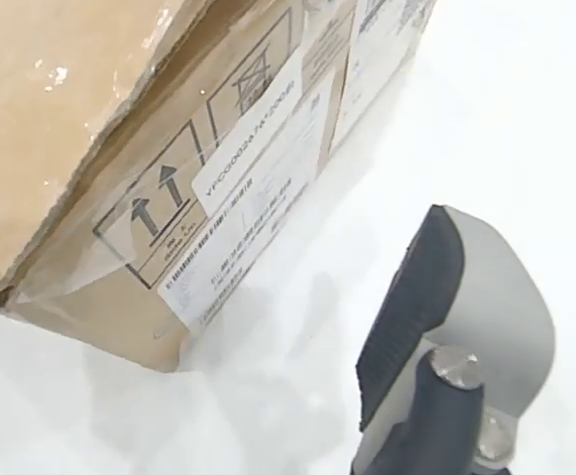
Operator: Report the depth value at the surface at (409, 215). Give it in millimeters. Roughly is fine.
Robot: 275
Operator: distance from camera to the surface at (398, 111)? Give it in millimeters. Roughly is fine.
Robot: 293
Operator: what depth is the surface at (415, 224) at
Give it in millimeters. Roughly is fine.
Robot: 273
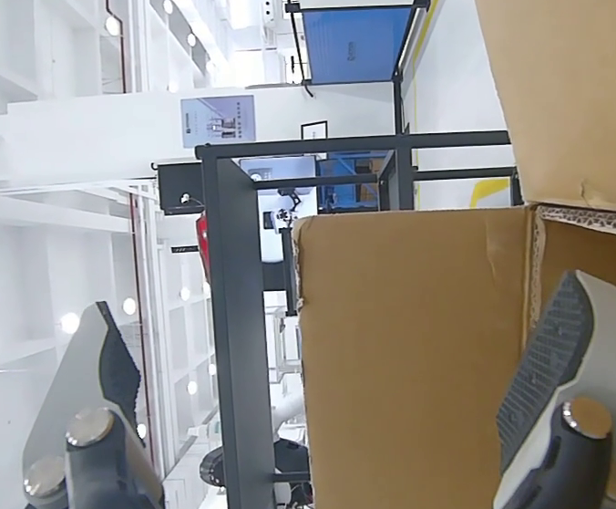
Operator: Report the depth value at the surface at (322, 321). Give it in millimeters. Roughly is fine.
Robot: 236
Operator: distance from camera to the surface at (527, 24)? Give it in millimeters. Roughly is fine.
Robot: 151
Operator: what depth is the surface at (327, 283) at
Give it in millimeters. Roughly is fine.
Robot: 231
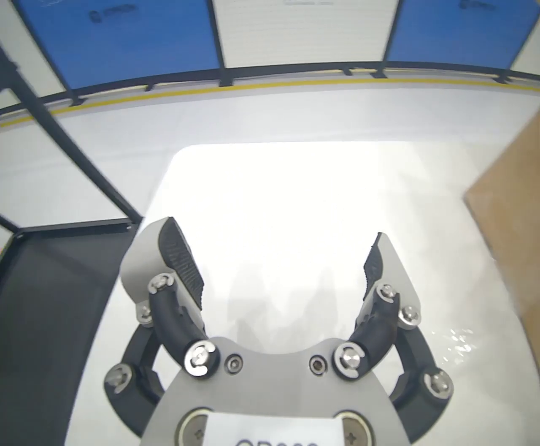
Operator: Report the depth value at the surface at (323, 67). Give it in millimeters. Roughly is fine.
Robot: 1816
Operator: distance from camera to the surface at (176, 105)? Give it in millimeters. Roughly is fine.
Robot: 1626
Operator: what depth is the surface at (94, 153) at
Give it in millimeters. Roughly is fine.
Robot: 1300
